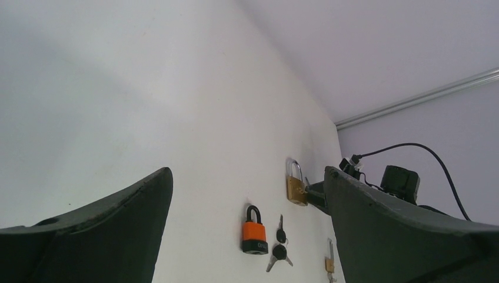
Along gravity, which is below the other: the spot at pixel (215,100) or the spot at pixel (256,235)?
the spot at pixel (215,100)
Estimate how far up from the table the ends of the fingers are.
17cm
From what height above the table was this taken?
25cm
